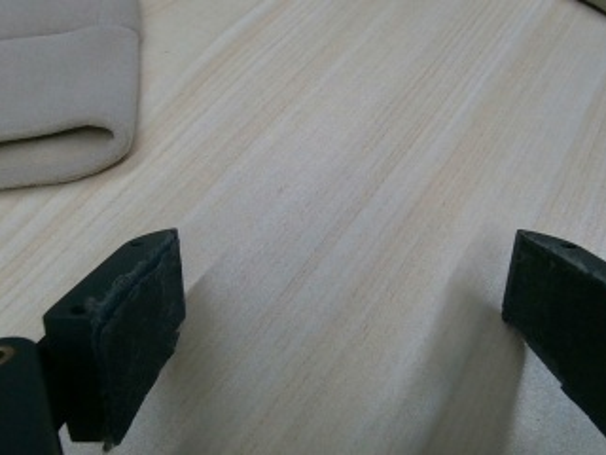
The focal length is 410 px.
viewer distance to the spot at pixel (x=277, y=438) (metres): 0.093
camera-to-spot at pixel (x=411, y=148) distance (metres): 0.129
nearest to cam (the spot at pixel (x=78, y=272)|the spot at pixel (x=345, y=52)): spot at pixel (x=78, y=272)
